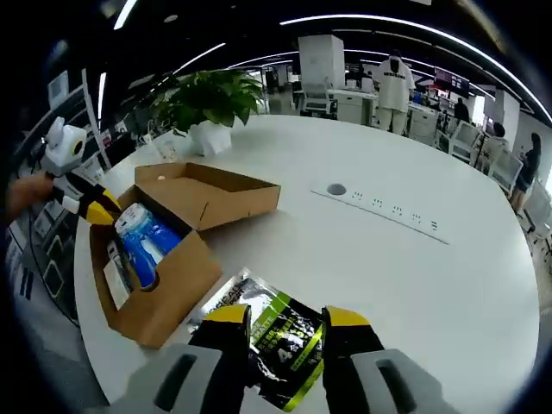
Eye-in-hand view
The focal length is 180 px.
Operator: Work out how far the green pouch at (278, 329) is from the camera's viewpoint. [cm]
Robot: 17.8 cm
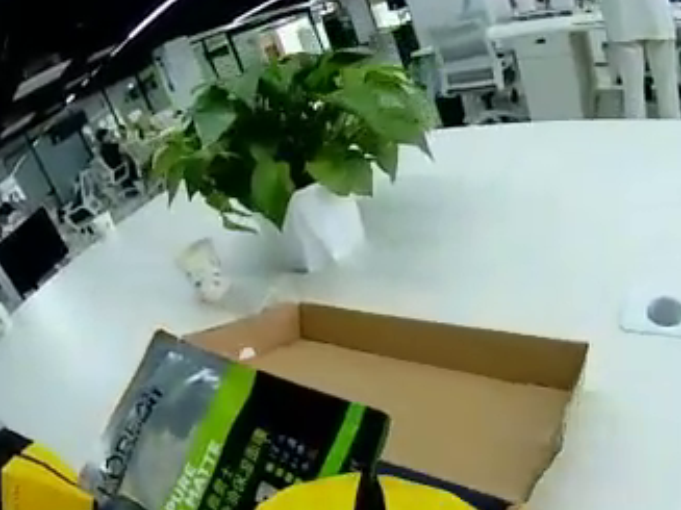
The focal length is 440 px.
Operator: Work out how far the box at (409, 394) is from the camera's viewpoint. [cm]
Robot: 32.6 cm
